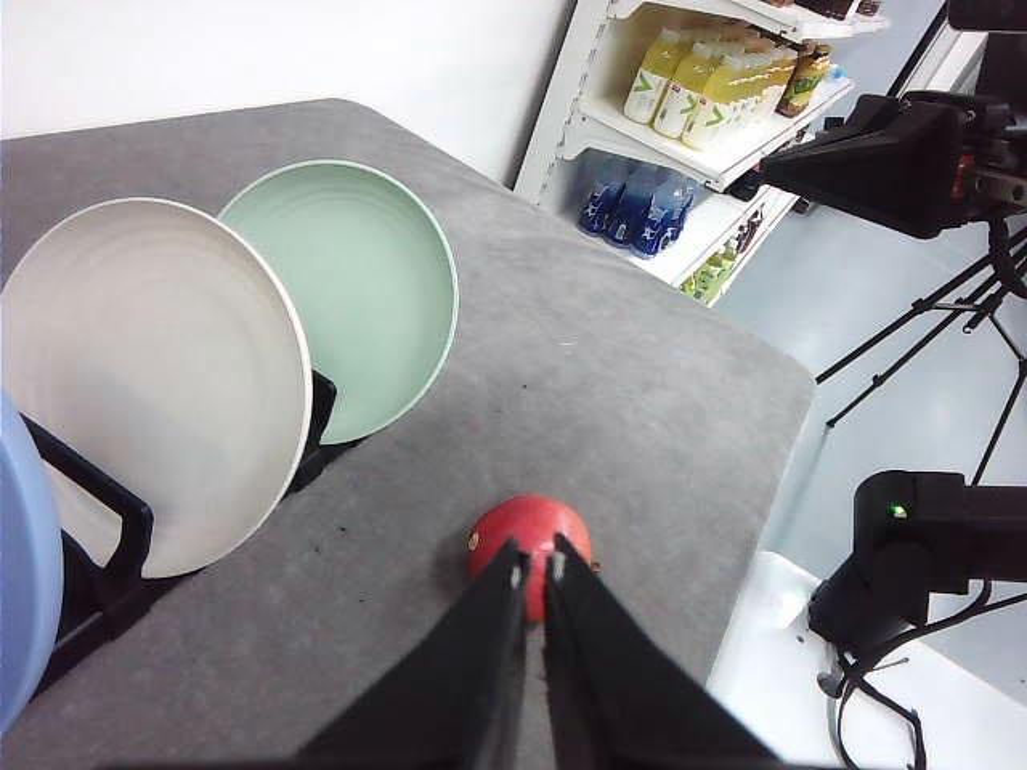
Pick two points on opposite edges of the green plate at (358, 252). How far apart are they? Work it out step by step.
True size ≈ 19.7 cm
Edges: (302, 162), (413, 403)
Size in pixels = √((413 − 302)² + (403 − 162)²) = 265 px
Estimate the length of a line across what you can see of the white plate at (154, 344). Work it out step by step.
True size ≈ 20.3 cm
Edges: (59, 225), (271, 507)
Size in pixels = √((271 − 59)² + (507 − 225)²) = 353 px
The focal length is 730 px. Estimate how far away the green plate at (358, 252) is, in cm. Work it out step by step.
Distance = focal length × true size / size in pixels = 730 × 19.7 / 265 = 54.3 cm
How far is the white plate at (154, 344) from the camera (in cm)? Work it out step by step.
Distance = focal length × true size / size in pixels = 730 × 20.3 / 353 = 42.0 cm
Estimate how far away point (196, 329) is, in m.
0.413
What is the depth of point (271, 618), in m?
0.428
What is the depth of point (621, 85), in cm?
176.8
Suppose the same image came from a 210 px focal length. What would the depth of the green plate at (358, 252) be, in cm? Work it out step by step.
Distance = focal length × true size / size in pixels = 210 × 19.7 / 265 = 15.6 cm
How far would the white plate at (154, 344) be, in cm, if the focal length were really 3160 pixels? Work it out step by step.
Distance = focal length × true size / size in pixels = 3160 × 20.3 / 353 = 181.7 cm
